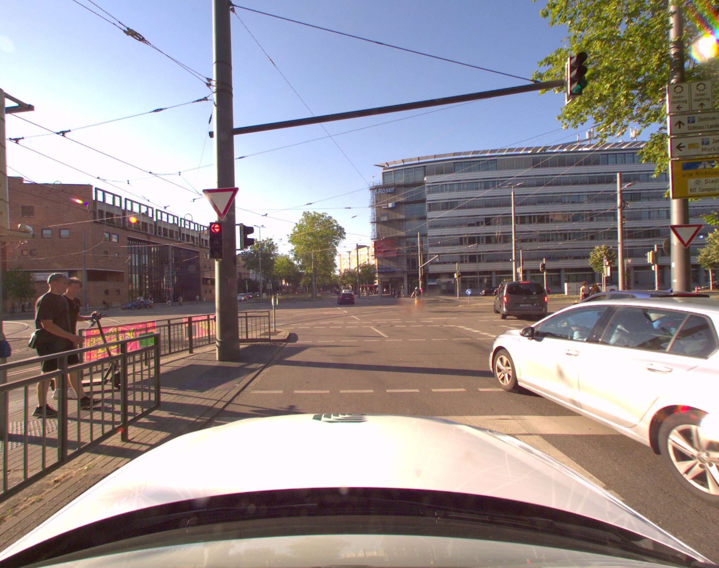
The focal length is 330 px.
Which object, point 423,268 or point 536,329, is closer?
point 536,329

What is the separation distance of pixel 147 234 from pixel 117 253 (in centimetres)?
944

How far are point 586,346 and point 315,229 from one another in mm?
65576

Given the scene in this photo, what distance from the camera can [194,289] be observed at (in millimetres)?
75408

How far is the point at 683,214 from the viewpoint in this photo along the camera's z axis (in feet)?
202

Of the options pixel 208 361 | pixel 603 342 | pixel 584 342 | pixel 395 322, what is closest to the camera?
pixel 603 342

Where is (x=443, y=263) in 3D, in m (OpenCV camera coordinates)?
(14.99, -3.71, 61.13)

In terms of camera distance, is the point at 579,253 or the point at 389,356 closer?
the point at 389,356

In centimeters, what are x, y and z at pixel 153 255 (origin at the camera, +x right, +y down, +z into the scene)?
(-4138, -565, 6222)

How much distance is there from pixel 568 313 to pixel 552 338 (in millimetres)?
345

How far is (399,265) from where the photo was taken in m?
63.8

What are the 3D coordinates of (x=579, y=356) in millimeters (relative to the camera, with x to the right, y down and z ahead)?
(2302, 759, 3641)

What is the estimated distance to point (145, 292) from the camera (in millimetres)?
60546

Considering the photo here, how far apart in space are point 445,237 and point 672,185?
50.7 m

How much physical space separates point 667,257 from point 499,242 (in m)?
28.6

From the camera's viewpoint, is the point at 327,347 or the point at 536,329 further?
the point at 327,347

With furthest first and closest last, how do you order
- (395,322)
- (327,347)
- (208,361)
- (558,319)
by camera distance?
1. (395,322)
2. (327,347)
3. (208,361)
4. (558,319)

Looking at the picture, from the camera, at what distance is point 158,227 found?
219 feet

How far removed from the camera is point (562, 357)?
12.6 ft

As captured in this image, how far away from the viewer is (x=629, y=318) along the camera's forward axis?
339cm

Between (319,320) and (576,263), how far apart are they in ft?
193

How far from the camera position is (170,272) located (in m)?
58.5

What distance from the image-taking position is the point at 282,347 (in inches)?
356
